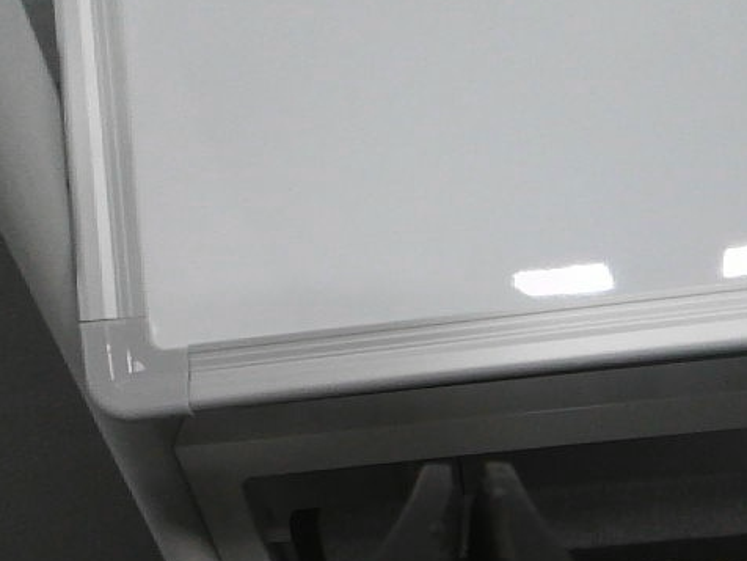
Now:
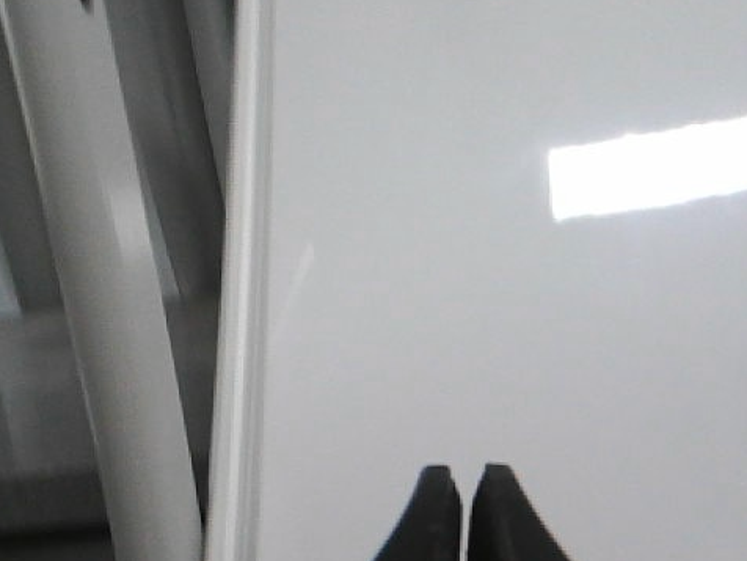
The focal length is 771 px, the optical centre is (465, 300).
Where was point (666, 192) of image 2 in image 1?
out of view
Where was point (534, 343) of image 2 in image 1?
out of view
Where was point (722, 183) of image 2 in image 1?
out of view
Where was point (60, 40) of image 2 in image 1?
out of view
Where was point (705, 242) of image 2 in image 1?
out of view
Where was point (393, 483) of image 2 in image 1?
[289, 42]
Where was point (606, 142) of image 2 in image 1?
out of view
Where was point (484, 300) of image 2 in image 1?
out of view
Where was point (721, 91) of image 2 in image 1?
out of view
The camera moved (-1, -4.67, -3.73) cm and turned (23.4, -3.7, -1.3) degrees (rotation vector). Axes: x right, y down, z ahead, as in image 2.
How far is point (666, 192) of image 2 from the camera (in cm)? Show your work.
Same point in image 1: out of view, so can't triangulate
Estimated depth ≈ 32.3 cm
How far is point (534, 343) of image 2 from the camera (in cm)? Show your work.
Same point in image 1: out of view, so can't triangulate
Estimated depth ≈ 30.5 cm
